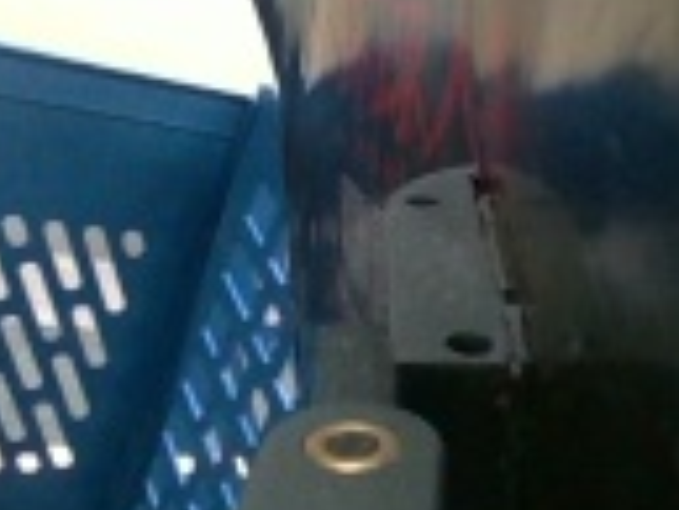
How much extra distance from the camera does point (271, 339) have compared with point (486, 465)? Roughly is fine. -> 19 cm
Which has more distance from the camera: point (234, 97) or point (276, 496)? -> point (234, 97)
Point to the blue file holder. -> (39, 333)
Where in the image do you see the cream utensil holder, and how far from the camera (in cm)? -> cream utensil holder not visible
